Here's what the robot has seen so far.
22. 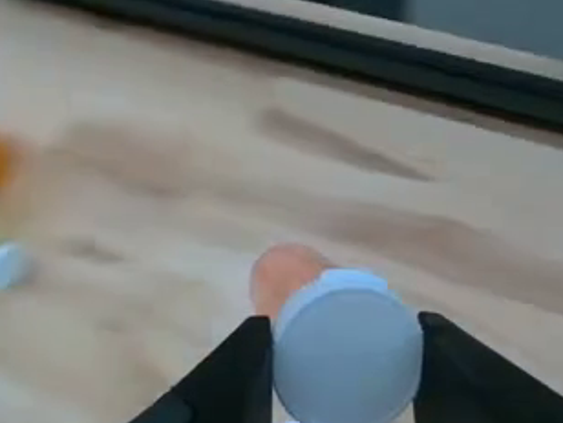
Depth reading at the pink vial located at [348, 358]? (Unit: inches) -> 3.9 inches.
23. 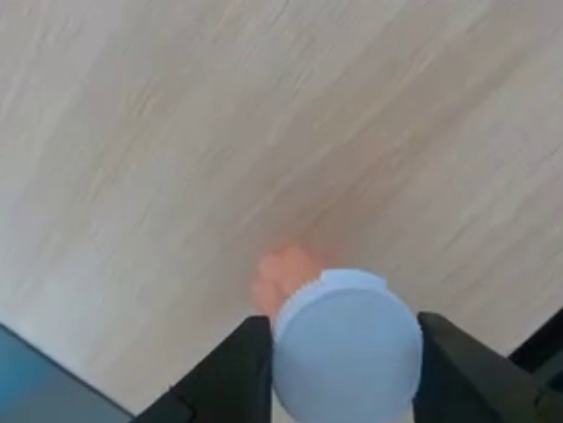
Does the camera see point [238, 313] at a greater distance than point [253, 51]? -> Yes.
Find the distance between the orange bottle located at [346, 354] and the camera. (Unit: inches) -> 3.8 inches.
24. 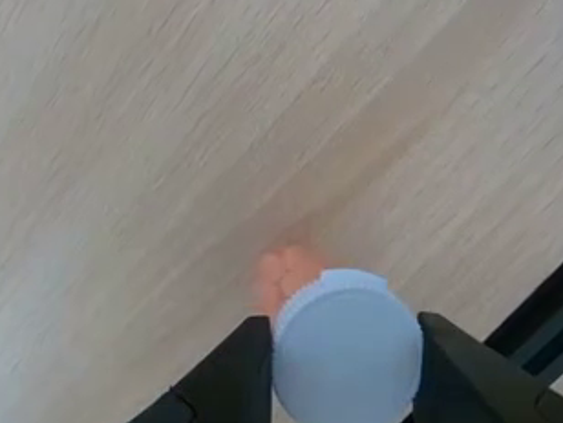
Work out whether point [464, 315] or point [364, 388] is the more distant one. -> Point [464, 315].
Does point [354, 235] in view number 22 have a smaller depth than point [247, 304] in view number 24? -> No.
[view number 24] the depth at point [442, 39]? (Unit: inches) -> 5.6 inches.
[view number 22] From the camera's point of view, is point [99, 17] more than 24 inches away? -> No.
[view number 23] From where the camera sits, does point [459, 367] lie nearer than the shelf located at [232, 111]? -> Yes.
